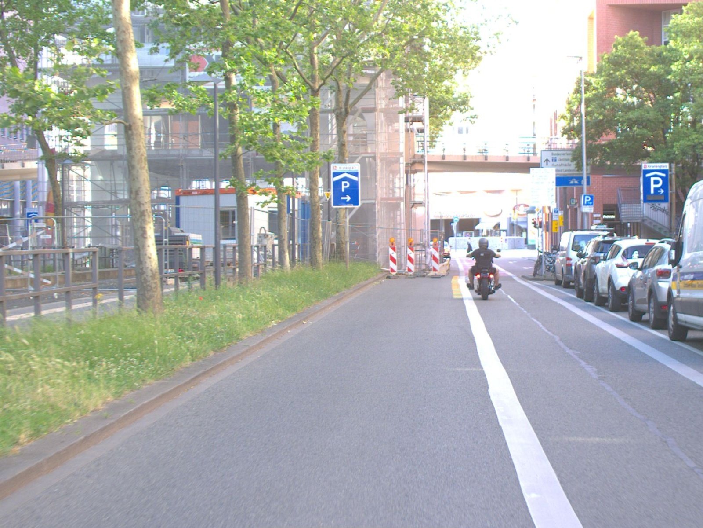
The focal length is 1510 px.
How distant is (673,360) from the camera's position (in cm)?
1895

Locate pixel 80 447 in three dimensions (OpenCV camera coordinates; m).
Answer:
(-1.85, 1.24, 10.25)

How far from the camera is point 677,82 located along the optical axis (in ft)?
194

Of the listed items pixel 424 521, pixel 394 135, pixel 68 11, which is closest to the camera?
pixel 424 521

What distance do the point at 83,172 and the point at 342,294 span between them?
34.0 meters

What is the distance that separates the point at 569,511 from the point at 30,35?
2167 inches

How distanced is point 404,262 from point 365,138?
26.6 feet

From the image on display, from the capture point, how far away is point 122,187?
7315 cm

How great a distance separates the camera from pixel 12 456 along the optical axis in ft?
31.3

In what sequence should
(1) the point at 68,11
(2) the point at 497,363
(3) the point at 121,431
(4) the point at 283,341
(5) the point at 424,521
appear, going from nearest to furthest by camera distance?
(5) the point at 424,521
(3) the point at 121,431
(2) the point at 497,363
(4) the point at 283,341
(1) the point at 68,11

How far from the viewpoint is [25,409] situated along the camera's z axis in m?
11.3

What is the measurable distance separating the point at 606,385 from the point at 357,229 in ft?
152

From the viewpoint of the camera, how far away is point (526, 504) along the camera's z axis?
8.60 metres

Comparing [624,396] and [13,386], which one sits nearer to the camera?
[13,386]

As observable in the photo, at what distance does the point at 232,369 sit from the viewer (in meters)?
17.0

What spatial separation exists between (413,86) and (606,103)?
10686mm

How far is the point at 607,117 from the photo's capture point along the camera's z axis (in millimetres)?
59521

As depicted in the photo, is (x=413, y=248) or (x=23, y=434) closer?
(x=23, y=434)

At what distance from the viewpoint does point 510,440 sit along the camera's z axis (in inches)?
454

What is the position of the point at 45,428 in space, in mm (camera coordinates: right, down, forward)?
(-2143, 1139, 10522)

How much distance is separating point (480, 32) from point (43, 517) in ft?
172

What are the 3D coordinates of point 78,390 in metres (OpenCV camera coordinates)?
(-2.19, 1.01, 12.11)
